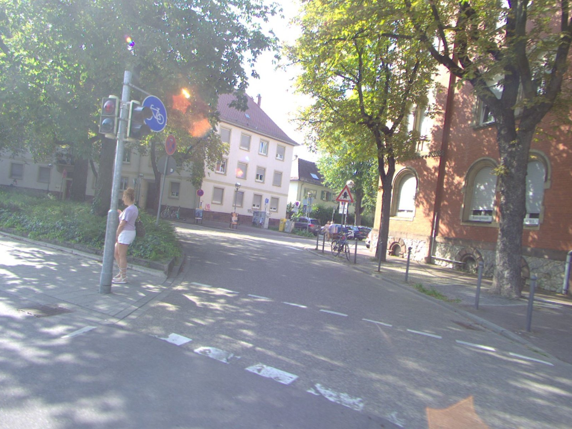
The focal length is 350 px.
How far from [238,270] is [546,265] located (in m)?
10.3

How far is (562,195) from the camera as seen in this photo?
38.7 feet

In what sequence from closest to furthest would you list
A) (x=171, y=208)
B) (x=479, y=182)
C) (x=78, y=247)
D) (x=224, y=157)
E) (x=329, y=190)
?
(x=78, y=247) < (x=479, y=182) < (x=171, y=208) < (x=224, y=157) < (x=329, y=190)

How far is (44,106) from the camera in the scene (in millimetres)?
11299

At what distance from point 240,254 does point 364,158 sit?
28.8ft

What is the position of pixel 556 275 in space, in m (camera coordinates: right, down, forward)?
(8.74, 1.91, 11.56)

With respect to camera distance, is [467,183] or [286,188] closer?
[467,183]

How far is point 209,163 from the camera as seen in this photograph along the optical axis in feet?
97.1

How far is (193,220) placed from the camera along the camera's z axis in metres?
32.9

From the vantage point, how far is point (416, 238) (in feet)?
58.7

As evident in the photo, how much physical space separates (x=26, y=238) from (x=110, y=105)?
601cm

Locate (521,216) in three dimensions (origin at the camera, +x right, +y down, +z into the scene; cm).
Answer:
(616, 5, 940)

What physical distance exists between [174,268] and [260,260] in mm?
4145

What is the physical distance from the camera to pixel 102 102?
18.2 ft

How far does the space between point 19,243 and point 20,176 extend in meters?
38.4

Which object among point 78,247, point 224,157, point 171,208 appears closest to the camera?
point 78,247

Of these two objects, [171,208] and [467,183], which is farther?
[171,208]

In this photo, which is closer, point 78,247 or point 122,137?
point 122,137

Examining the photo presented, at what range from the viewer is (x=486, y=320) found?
6814 mm

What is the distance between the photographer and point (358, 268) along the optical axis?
504 inches

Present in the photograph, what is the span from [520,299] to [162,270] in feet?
29.1

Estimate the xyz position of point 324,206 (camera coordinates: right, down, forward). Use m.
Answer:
(6.01, -1.21, 55.40)

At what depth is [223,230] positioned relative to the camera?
25.4 meters
